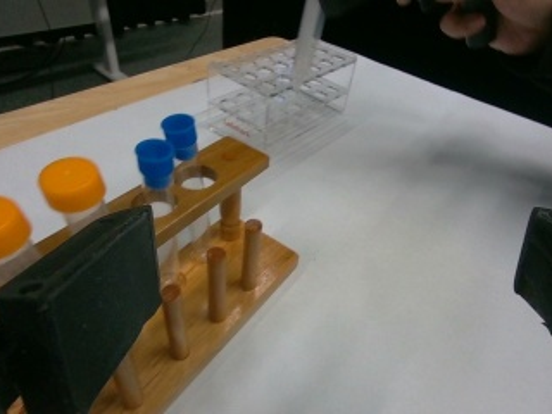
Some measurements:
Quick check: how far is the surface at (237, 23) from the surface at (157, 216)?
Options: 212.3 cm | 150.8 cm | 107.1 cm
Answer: 150.8 cm
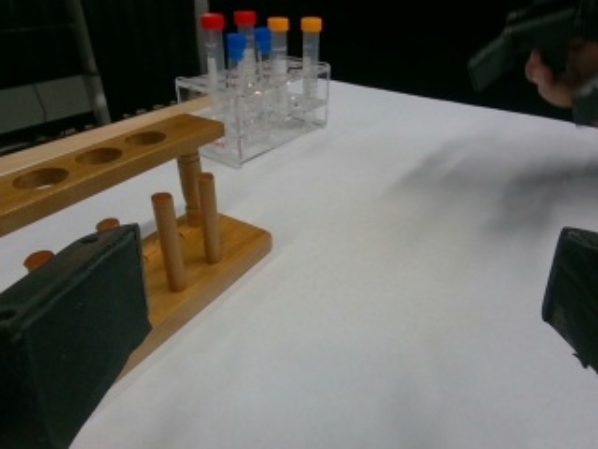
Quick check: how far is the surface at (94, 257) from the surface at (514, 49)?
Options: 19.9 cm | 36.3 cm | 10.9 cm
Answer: 36.3 cm
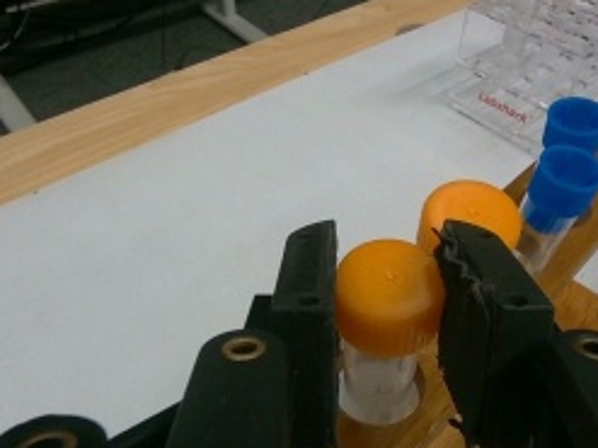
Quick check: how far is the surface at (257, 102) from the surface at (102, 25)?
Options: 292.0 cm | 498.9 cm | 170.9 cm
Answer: 170.9 cm
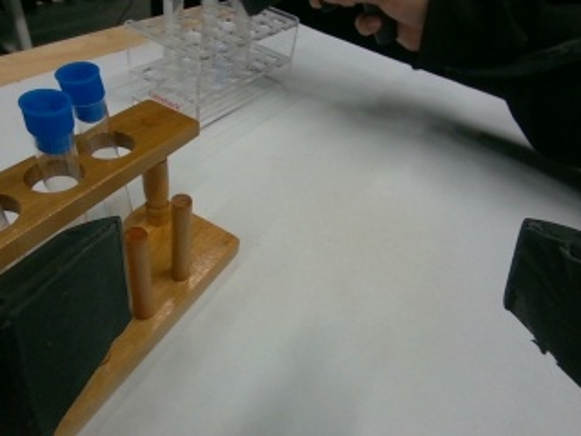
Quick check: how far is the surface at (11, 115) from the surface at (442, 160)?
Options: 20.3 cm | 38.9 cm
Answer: 38.9 cm
